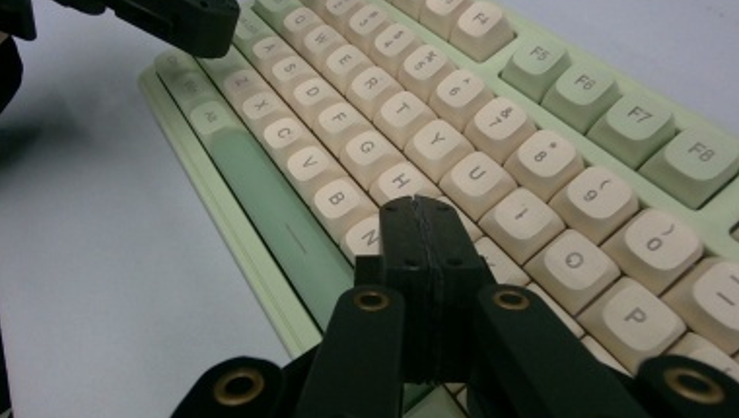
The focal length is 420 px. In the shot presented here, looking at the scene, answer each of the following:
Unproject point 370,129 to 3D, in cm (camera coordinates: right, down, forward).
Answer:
(0.0, -2.8, 14.9)

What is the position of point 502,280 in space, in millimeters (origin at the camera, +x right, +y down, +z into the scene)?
(36, 19, 113)

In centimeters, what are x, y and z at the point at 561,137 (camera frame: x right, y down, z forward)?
(5.7, -2.1, 12.4)

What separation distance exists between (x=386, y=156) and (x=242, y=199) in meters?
0.052

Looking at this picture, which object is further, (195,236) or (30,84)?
(30,84)

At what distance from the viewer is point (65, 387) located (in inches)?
5.96

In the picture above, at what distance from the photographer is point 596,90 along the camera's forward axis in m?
0.126

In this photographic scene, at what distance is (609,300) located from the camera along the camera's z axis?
4.06 inches

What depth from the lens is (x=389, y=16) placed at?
171 mm

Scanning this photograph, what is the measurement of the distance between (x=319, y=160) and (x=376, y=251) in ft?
0.134

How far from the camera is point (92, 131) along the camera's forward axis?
22.2 centimetres

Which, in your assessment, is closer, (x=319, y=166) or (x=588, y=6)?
(x=319, y=166)

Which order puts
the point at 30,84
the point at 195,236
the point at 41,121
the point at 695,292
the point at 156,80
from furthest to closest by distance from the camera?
the point at 30,84 → the point at 41,121 → the point at 156,80 → the point at 195,236 → the point at 695,292

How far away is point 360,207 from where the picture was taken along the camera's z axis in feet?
0.434

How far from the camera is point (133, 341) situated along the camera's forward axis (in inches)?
6.14

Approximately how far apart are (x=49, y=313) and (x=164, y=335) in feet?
0.179

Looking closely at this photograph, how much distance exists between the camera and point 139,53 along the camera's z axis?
0.825 ft

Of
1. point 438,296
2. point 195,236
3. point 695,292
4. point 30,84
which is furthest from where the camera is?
point 30,84

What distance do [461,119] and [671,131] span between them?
0.060 m

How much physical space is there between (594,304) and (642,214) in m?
0.027

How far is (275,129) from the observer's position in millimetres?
156

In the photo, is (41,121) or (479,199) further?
(41,121)

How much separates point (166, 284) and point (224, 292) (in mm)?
26
